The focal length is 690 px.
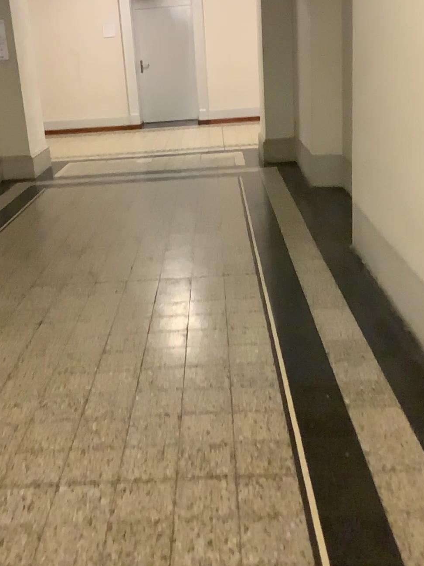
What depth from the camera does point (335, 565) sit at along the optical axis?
2.00 m

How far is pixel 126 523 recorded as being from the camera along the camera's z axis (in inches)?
86.4

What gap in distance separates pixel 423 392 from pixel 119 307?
1.74 metres

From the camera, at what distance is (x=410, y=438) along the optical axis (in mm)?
2551

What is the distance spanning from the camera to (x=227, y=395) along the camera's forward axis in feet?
9.53

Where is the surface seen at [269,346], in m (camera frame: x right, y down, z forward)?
(0.27, 0.29, 3.31)

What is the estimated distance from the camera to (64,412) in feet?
9.32

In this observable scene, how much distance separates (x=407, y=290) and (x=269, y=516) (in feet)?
5.34

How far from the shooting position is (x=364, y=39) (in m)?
3.90

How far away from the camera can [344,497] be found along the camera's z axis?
2270 mm

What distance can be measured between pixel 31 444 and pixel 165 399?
1.87 ft

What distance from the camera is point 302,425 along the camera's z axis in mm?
2675

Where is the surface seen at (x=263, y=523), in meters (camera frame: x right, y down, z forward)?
(0.15, 0.72, 2.17)

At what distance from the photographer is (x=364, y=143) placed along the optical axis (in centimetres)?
414

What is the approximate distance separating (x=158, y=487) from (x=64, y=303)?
185cm

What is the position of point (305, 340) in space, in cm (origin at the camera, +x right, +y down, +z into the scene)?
(44, 27, 337)
